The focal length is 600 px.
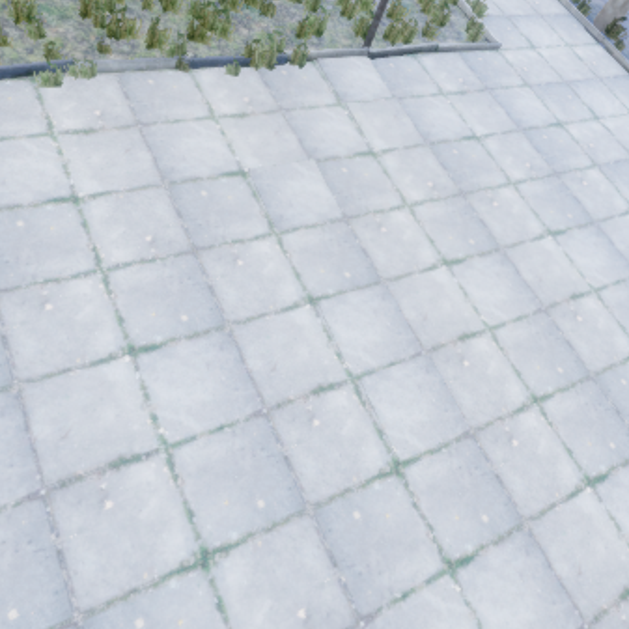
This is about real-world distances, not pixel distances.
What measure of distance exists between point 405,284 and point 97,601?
4.51 meters

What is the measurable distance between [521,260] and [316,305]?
10.3ft

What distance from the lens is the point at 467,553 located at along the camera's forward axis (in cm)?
574

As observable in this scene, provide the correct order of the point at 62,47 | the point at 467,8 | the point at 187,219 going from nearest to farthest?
the point at 187,219 → the point at 62,47 → the point at 467,8

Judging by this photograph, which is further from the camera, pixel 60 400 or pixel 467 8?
pixel 467 8

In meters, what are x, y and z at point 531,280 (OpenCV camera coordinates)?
(2.89, -0.48, 7.86)

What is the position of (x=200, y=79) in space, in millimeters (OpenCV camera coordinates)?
(-1570, -3288, 8138)

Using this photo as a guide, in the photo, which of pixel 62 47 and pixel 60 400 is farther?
pixel 62 47

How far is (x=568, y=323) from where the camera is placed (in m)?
7.64

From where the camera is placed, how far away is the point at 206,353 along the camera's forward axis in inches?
239

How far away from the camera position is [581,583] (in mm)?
5899

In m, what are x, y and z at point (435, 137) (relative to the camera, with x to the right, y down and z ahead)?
(1.86, -2.73, 8.91)

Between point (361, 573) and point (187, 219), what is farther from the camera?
point (187, 219)

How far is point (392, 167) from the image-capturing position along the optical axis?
829 centimetres

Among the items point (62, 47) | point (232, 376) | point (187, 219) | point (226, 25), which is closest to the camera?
point (232, 376)

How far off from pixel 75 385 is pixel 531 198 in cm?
674

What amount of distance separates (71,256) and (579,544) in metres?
5.94

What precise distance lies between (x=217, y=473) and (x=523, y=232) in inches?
214

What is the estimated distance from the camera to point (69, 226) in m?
6.38

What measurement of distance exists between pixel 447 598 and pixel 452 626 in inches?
8.6

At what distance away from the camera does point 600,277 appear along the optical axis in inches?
326

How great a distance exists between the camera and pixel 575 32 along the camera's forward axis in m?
12.1

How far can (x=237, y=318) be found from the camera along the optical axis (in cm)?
637
